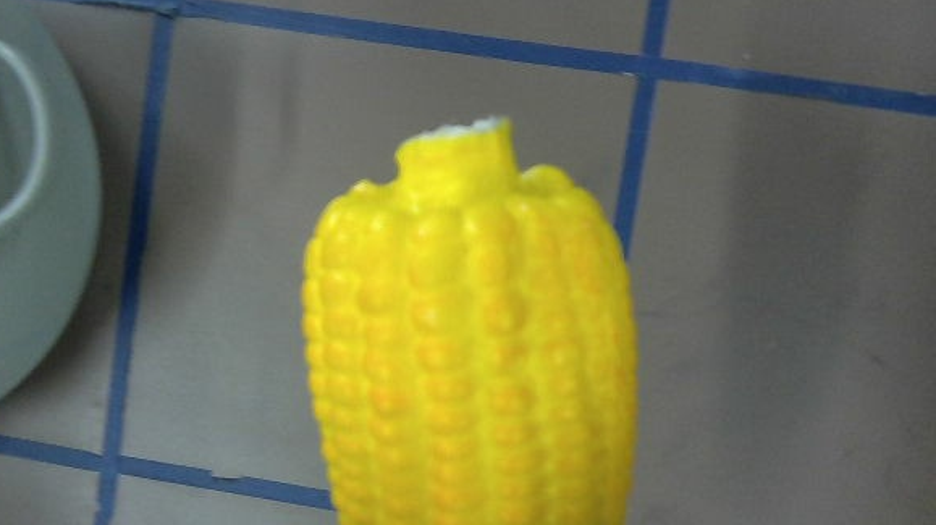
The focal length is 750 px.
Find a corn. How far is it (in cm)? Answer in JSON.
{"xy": [471, 323], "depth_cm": 10.4}
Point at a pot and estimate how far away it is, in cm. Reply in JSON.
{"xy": [0, 162], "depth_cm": 27.7}
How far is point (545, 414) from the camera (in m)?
0.107
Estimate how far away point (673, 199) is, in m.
0.369
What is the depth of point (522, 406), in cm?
10.6
